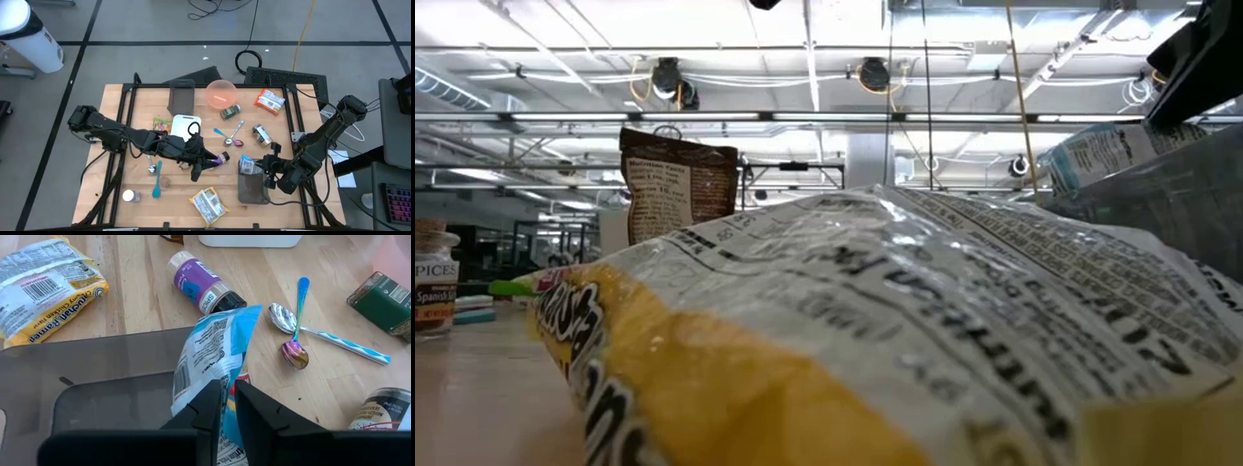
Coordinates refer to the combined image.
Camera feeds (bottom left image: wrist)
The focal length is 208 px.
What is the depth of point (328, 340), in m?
0.29
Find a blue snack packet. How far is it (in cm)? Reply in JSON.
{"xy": [215, 357], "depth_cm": 11.9}
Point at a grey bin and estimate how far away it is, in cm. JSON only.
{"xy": [97, 382], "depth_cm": 22.9}
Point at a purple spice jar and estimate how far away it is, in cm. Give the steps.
Pixel: (202, 286)
Edge pixels: (191, 301), (215, 274)
Size in pixels = √((215 − 191)² + (301 − 274)²) = 36 px
True size ≈ 4.5 cm
Distance = focal length × true size ÷ size in pixels = 208 × 4.5 ÷ 36 = 26.0 cm
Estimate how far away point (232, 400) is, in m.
0.11
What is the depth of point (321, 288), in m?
0.33
